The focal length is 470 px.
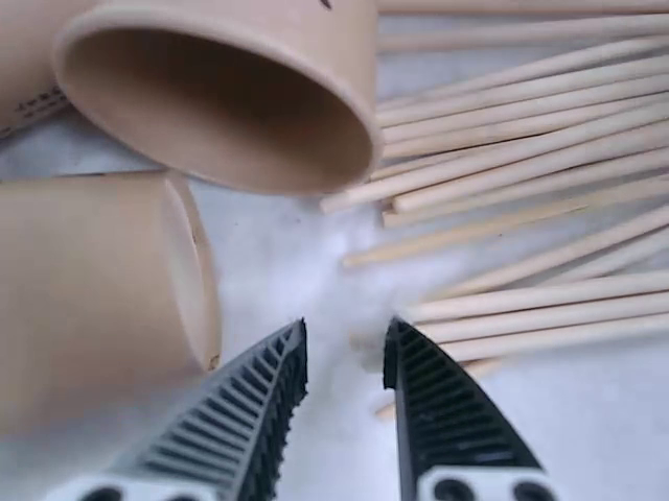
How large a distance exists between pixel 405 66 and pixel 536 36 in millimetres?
41

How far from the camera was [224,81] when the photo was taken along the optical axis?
0.146 meters

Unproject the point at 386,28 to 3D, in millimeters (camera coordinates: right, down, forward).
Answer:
(16, -71, 151)

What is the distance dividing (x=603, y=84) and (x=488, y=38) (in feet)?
0.121

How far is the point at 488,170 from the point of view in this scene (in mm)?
140

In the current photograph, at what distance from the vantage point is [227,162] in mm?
144

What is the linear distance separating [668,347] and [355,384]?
3.43 inches

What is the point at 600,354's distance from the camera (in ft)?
0.435

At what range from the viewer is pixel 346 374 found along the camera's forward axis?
0.136 metres

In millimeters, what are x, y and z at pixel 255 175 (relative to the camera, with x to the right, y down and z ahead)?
(-24, -23, 144)

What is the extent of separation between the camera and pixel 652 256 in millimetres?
135

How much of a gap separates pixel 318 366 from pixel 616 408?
83 millimetres

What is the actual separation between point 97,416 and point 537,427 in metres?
0.124

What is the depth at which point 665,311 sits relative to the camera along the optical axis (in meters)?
0.130

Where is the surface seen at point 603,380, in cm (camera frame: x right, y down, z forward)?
(7.5, 3.6, 13.1)

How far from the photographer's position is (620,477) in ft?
0.401

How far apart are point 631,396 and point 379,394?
69mm

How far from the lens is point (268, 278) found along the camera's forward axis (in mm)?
143
